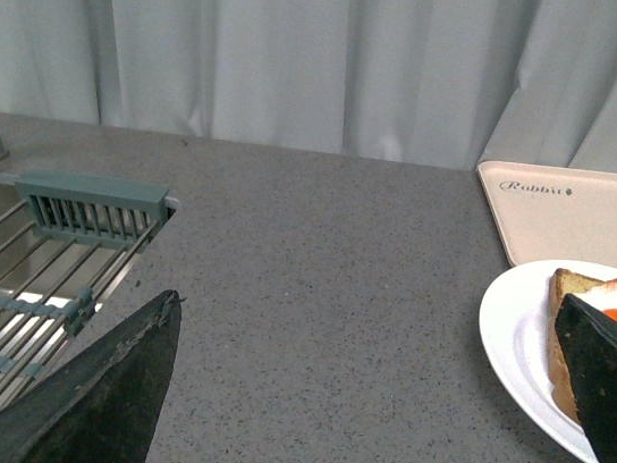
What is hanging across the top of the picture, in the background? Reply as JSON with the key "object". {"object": "curtain"}
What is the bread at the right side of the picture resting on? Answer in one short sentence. The bread is resting on a white plate.
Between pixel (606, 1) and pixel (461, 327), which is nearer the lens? Pixel (461, 327)
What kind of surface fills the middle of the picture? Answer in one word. Countertop
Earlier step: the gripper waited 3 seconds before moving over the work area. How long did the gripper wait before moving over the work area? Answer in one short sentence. The gripper waited 3 seconds.
